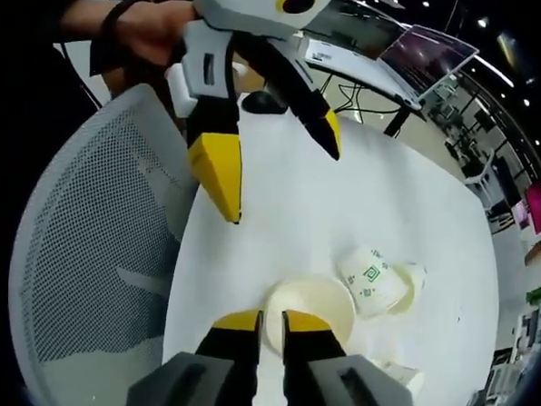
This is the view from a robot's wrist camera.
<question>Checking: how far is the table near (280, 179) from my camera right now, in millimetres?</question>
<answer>302mm</answer>
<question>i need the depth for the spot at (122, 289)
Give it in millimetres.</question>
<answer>152mm</answer>
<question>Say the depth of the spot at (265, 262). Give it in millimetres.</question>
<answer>233mm</answer>
